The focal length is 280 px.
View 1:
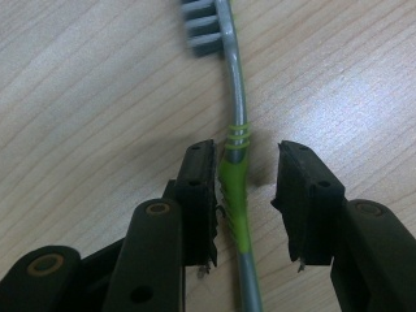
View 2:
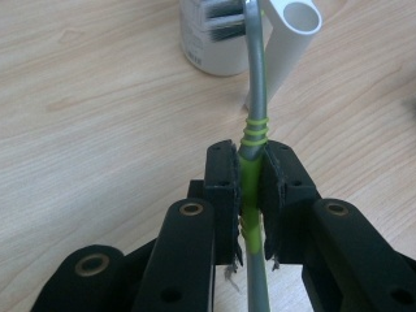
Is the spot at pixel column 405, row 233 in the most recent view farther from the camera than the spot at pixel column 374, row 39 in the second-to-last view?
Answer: yep
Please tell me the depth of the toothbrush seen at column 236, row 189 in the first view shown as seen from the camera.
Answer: about 9.3 cm
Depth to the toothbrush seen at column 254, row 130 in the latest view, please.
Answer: about 9.3 cm
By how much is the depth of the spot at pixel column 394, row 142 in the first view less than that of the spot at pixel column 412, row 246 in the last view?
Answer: 9.6 cm
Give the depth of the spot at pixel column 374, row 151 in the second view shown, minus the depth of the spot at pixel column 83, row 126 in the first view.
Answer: 12.2 cm
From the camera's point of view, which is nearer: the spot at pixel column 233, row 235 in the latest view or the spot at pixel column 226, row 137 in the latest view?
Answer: the spot at pixel column 233, row 235 in the latest view
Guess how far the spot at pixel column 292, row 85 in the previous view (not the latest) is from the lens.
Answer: about 10.9 cm
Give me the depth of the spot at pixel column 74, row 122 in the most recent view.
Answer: about 21.5 cm
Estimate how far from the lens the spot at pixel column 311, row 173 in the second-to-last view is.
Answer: about 7.4 cm
